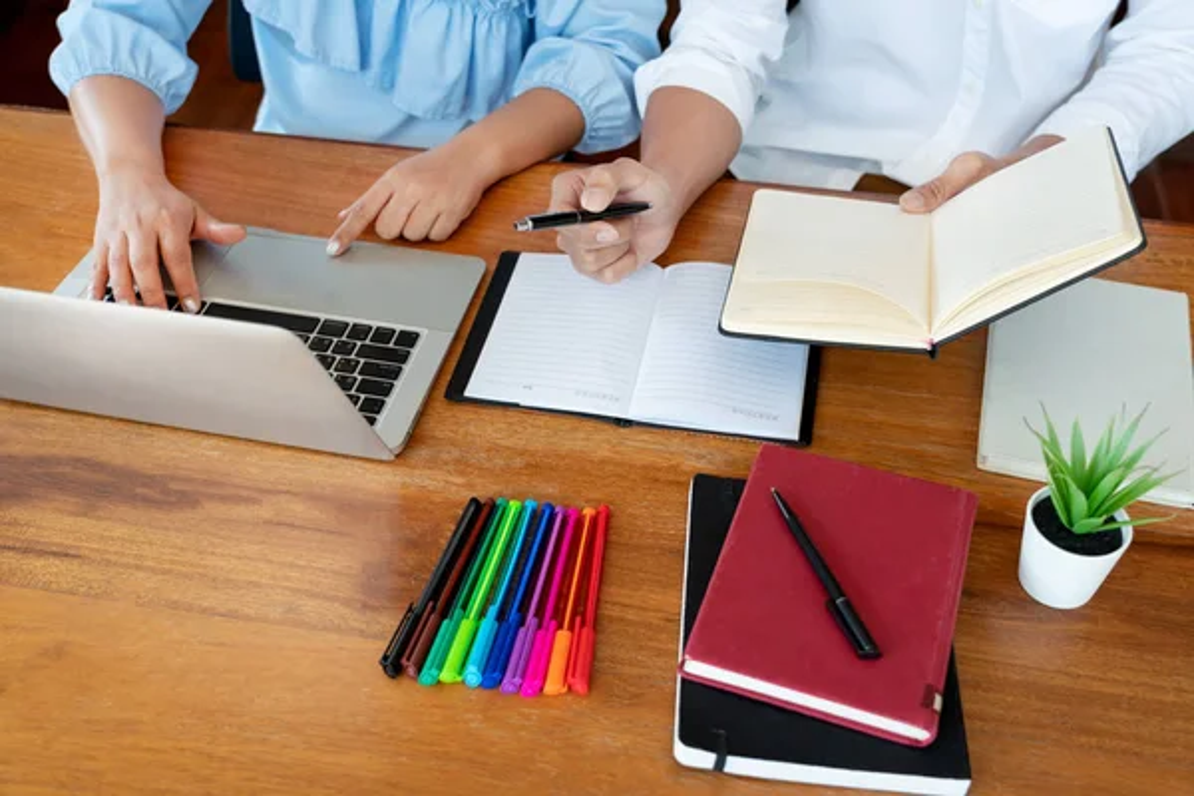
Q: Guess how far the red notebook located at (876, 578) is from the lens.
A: Approximately 97.9 cm
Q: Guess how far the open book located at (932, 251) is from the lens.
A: Approximately 114.7 cm
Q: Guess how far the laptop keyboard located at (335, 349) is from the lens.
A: Approximately 115.2 cm
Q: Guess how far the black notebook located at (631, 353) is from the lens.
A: Approximately 115.0 cm
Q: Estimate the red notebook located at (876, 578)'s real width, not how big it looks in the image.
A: Approximately 14.8 cm
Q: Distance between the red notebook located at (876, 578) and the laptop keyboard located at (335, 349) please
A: Approximately 41.3 cm
